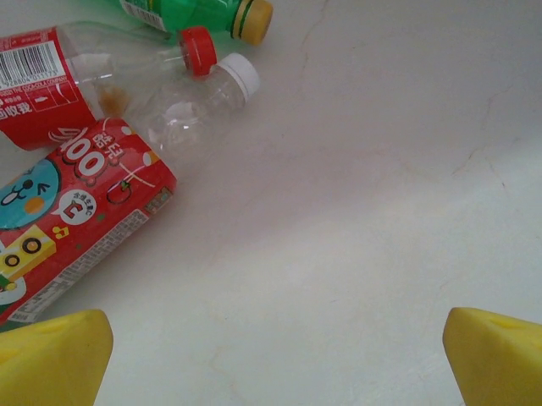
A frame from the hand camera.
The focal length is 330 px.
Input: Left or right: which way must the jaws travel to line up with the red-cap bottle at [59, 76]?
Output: Left.
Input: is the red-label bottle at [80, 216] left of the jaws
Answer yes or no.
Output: Yes.
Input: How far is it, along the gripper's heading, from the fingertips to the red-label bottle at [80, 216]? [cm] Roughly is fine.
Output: ~7 cm.
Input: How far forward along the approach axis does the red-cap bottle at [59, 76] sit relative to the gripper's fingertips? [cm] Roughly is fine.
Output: ~12 cm.
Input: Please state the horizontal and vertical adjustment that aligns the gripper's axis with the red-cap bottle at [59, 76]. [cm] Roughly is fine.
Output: 11 cm left, 6 cm up.
